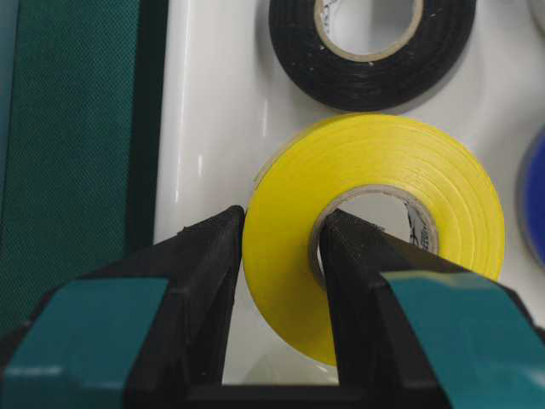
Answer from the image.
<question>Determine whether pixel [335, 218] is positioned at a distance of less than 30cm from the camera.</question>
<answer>Yes</answer>
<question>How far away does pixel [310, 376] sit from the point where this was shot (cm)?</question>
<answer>20.6</answer>
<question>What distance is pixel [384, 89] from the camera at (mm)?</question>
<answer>181</answer>
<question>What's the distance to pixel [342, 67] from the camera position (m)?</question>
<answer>0.184</answer>
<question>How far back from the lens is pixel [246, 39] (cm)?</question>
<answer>20.1</answer>
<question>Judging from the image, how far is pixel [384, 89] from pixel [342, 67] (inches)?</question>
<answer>0.6</answer>
